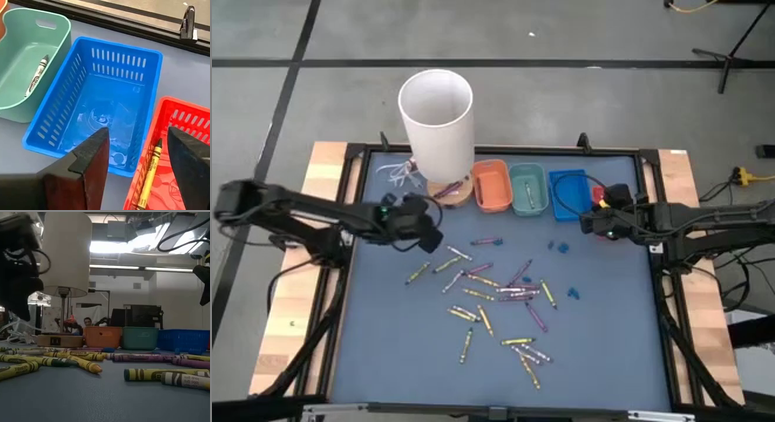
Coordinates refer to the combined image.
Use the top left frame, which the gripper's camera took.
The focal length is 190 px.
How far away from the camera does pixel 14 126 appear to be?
256mm

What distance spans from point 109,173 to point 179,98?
14.0 cm

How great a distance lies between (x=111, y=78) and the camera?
279 millimetres

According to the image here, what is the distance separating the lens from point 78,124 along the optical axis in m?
0.248

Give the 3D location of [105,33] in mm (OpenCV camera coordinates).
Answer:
(2, -126, 333)

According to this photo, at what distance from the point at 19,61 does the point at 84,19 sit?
0.440 ft

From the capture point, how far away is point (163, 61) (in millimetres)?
294

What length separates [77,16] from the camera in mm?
349

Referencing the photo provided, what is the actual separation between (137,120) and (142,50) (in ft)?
0.288

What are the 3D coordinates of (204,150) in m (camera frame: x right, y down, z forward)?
(0.039, 0.018, 0.070)

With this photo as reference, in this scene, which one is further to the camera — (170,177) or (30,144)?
(170,177)

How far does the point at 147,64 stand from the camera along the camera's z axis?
24.1 centimetres

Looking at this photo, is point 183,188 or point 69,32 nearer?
point 183,188

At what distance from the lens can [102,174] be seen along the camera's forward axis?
0.085 metres

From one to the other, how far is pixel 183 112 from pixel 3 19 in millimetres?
272

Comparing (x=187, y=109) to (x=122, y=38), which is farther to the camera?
(x=122, y=38)

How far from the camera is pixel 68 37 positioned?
0.816 feet

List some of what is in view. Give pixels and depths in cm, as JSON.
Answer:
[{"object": "green tray", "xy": [13, 64], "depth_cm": 29.8}, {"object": "blue basket", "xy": [97, 99], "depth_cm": 26.4}]
